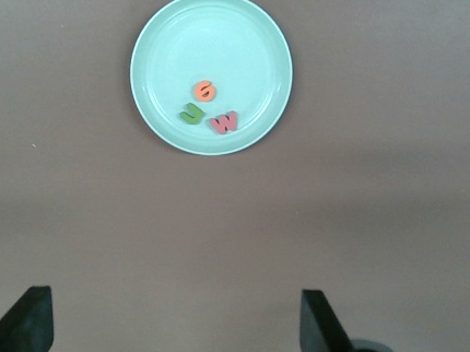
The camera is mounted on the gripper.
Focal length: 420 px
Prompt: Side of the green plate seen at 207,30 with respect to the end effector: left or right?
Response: right

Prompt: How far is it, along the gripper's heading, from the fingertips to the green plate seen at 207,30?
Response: 38.2 cm

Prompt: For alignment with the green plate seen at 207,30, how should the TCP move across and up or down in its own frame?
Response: right by 1.3 cm, up by 15.9 cm

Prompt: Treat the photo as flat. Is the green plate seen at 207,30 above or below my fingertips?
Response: above

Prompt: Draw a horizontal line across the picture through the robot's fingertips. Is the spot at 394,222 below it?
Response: no

